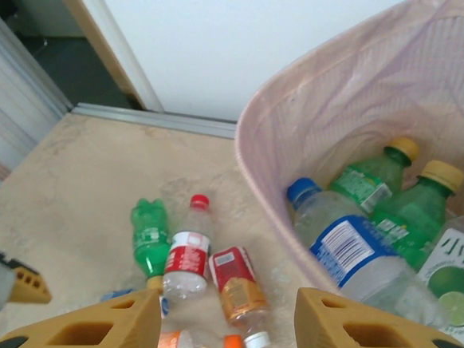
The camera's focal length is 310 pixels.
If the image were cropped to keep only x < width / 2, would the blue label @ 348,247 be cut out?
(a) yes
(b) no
a
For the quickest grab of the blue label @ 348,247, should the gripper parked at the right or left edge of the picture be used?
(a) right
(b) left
a
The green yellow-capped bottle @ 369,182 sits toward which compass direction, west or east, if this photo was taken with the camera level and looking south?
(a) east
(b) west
b
